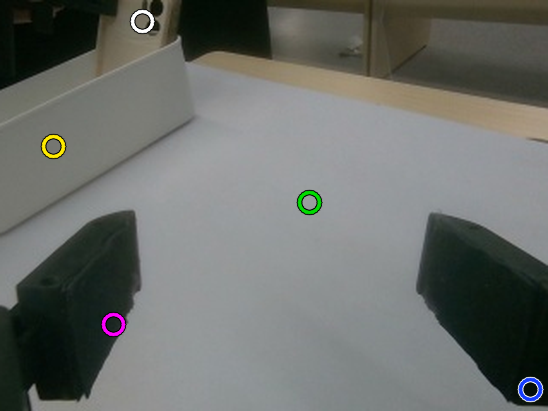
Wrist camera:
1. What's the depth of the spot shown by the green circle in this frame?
31.5 centimetres
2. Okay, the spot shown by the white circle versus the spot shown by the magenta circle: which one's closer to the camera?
the spot shown by the magenta circle
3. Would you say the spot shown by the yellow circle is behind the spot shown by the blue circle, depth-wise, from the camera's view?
yes
